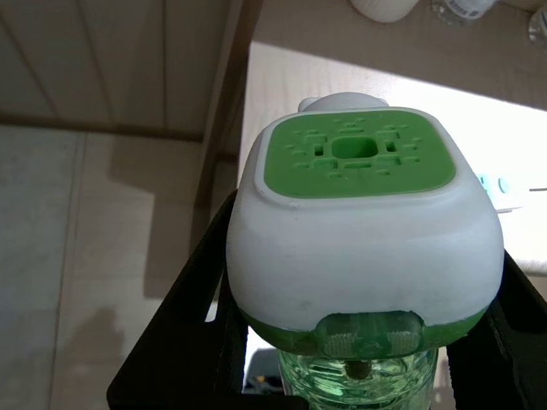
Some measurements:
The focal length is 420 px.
How far away does point (x=50, y=176) sit from the point where this was shot? Answer: 103.8cm.
Point (x=356, y=308) vs point (x=67, y=148), which is nearer the lens? Answer: Point (x=356, y=308).
What depth would a depth sensor at the camera report for point (x=396, y=134)? Answer: 9.4cm.
